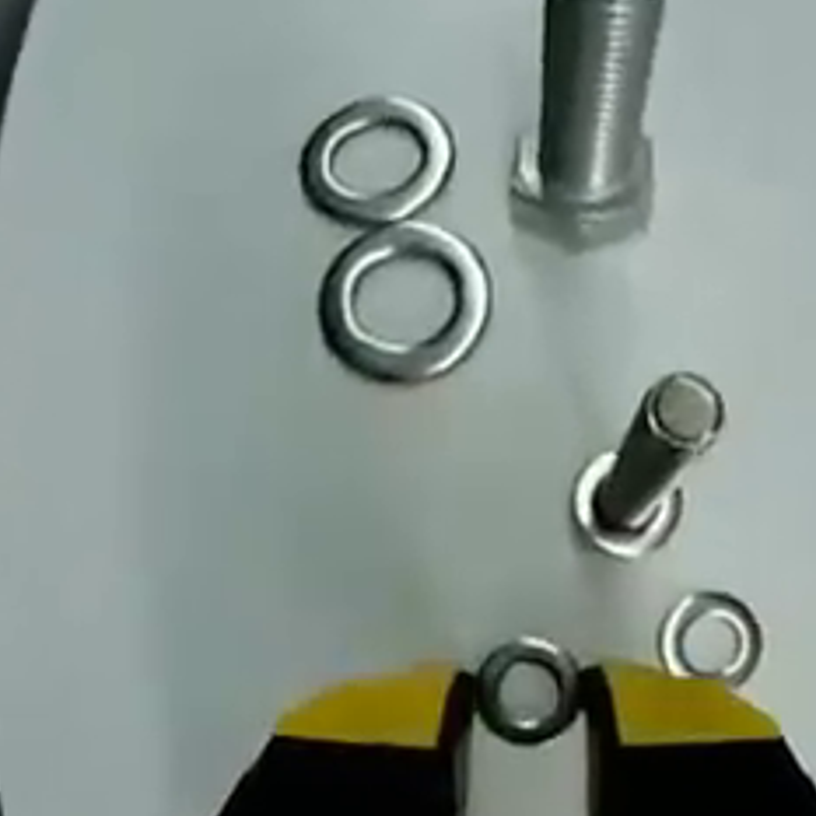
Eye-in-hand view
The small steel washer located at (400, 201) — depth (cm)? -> 16.4 centimetres
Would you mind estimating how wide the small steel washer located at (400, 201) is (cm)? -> 3.6 centimetres
